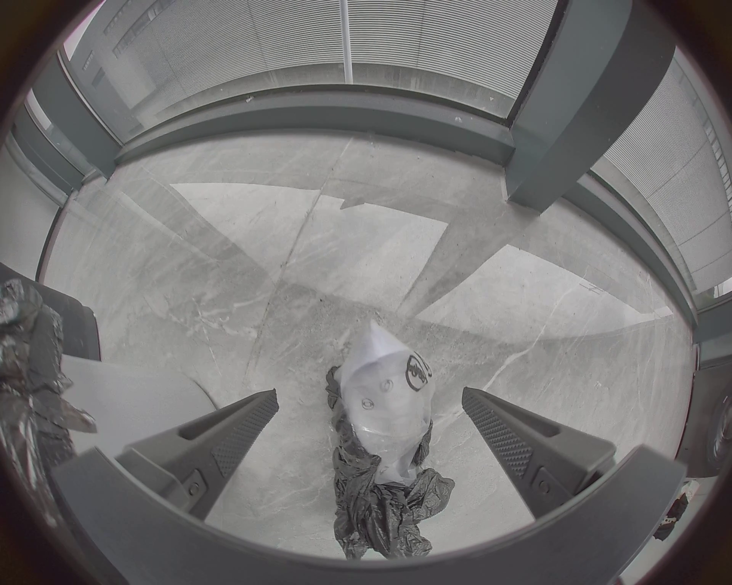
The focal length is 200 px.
The image puts pixel (445, 242) at a depth of 457 mm.
The camera is separated from pixel (341, 269) by 448 mm.
The distance from the camera to pixel (219, 192) is 550 mm.
Comparing how far pixel (467, 213) and pixel (501, 371) are from the camera, the farther is pixel (467, 213).
From where the picture was taken, pixel (243, 363) is about 392 mm away.
